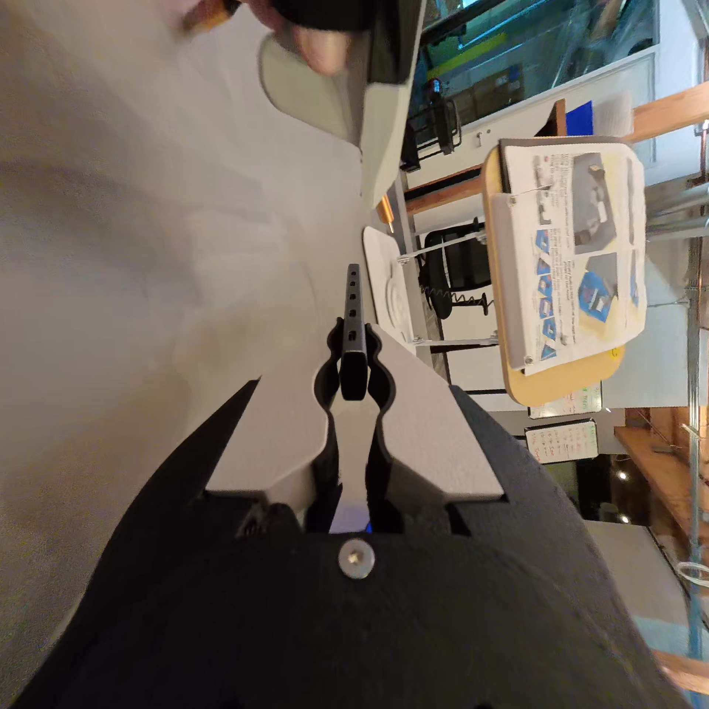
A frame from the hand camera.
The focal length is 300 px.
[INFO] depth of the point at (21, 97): 108 mm.
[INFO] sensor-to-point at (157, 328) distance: 144 mm.
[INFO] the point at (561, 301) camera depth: 407 mm.
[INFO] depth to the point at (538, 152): 366 mm.
